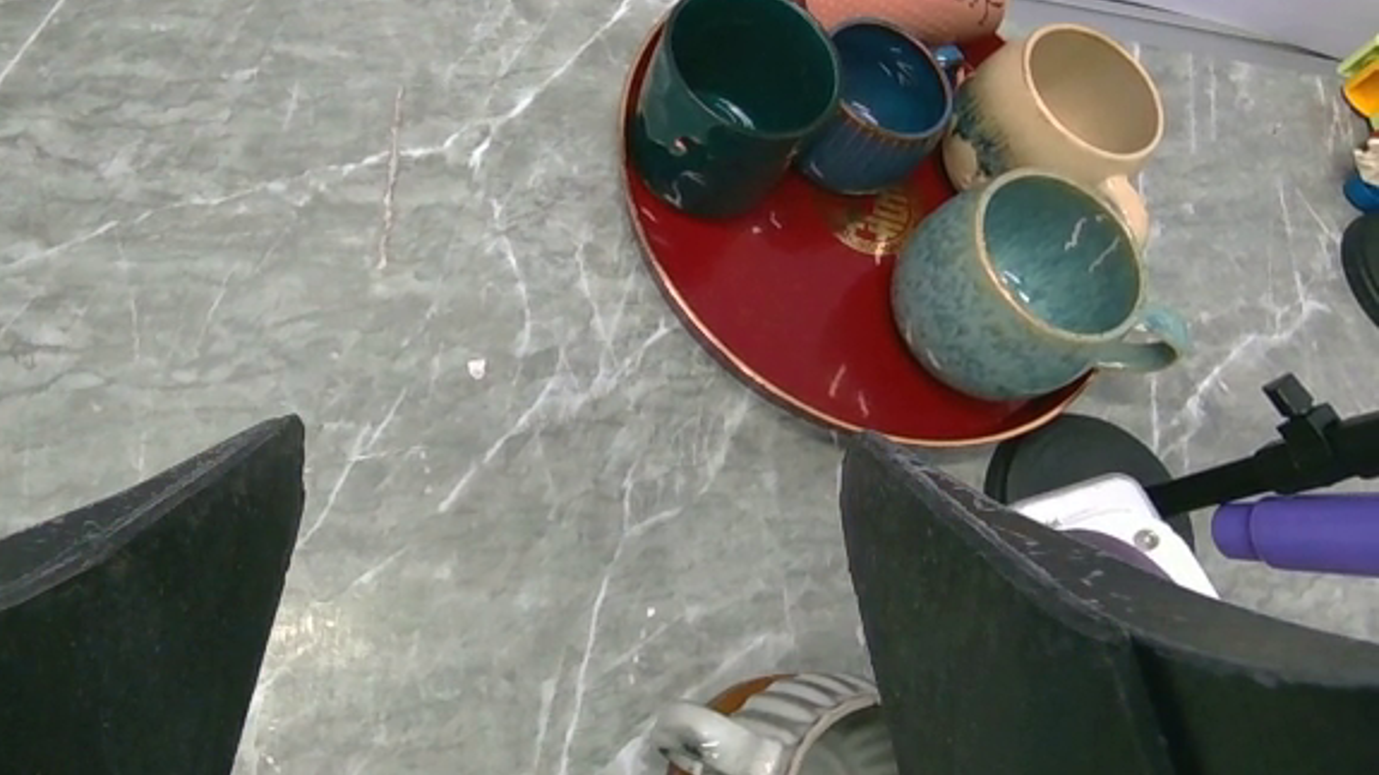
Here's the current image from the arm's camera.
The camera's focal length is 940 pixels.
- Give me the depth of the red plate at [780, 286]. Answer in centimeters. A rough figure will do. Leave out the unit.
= 49
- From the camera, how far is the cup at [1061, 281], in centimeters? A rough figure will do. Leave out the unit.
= 48
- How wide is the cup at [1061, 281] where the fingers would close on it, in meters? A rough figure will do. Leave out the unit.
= 0.12
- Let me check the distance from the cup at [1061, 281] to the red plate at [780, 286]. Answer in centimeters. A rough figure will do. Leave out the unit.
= 14
